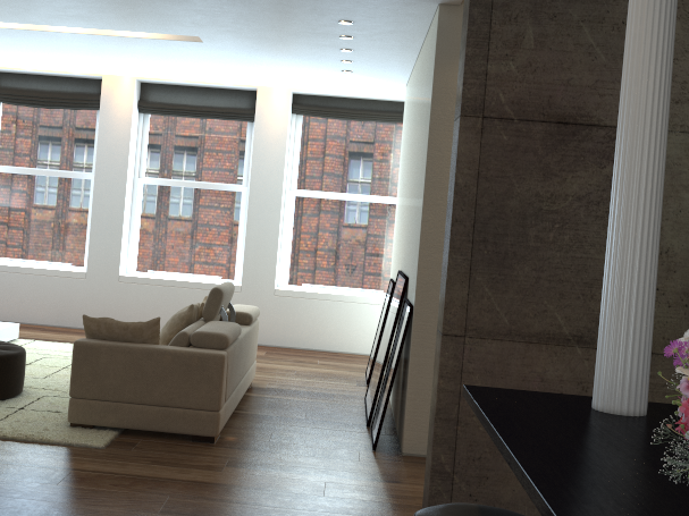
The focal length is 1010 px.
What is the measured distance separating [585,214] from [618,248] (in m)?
1.24

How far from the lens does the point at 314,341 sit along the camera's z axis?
11.7 m

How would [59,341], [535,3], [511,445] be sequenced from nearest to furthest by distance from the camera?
[511,445] → [535,3] → [59,341]

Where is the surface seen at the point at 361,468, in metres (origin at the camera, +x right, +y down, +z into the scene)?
(0.10, 1.29, 6.25)

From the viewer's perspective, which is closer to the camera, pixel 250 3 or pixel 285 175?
pixel 250 3

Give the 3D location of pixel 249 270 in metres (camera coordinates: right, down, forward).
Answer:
(-1.11, 0.14, 11.71)

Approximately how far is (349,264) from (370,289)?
0.39 m

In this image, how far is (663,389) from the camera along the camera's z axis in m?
4.66

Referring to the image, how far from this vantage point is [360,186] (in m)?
12.0

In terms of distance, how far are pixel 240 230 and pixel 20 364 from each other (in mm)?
4968

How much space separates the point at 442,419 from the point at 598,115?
1.56 metres

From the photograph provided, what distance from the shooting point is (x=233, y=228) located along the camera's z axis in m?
12.0

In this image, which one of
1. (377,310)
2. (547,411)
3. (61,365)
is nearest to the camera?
(547,411)

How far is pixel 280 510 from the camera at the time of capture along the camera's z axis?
519 centimetres

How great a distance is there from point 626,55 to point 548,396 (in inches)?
48.2

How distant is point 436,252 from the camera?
670 cm

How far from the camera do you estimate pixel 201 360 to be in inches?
256

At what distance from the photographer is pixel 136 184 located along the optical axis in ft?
39.4

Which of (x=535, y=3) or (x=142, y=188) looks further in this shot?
(x=142, y=188)

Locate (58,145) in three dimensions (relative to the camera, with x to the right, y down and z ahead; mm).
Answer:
(-3485, -1368, 12049)

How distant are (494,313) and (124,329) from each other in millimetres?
2877

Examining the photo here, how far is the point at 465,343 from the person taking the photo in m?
4.66

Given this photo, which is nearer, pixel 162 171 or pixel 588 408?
pixel 588 408
